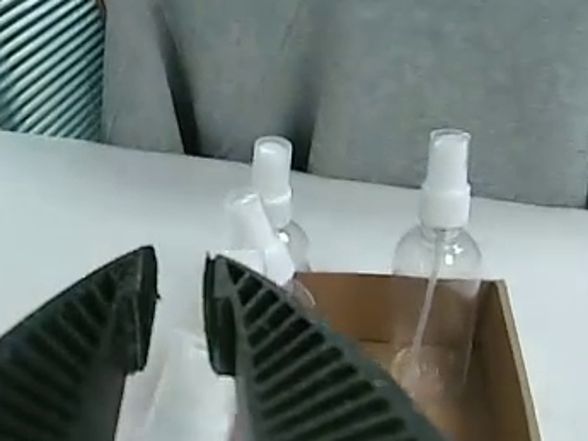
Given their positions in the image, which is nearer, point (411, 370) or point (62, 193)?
point (411, 370)

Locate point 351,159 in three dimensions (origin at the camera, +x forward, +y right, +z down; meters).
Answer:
(0.570, 0.042, -0.045)

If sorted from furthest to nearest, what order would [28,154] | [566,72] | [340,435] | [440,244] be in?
[28,154] → [566,72] → [440,244] → [340,435]

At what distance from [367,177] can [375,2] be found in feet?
0.460

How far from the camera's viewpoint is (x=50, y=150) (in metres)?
0.661

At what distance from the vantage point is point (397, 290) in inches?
15.10

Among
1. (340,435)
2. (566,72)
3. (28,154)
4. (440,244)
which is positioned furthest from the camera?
(28,154)

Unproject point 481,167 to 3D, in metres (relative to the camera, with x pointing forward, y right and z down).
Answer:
(0.541, 0.127, -0.037)

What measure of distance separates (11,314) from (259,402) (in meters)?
0.429

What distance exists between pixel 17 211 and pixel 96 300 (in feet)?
1.646

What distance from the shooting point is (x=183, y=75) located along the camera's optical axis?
23.32 inches

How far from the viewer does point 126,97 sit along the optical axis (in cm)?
60.8

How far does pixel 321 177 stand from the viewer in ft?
1.964

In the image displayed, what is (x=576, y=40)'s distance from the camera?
469 millimetres

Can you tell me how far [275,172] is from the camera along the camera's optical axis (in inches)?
13.89

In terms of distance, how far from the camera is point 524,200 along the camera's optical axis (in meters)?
0.555

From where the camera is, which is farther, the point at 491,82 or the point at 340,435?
the point at 491,82

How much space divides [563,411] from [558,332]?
0.057 meters

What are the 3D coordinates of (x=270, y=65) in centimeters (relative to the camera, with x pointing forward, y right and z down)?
(55.6, -1.7, -11.3)

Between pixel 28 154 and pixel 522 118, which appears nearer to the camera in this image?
pixel 522 118

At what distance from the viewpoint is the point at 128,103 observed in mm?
611

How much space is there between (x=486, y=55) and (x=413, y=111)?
0.064 m

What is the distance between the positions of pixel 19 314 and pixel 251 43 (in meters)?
0.248
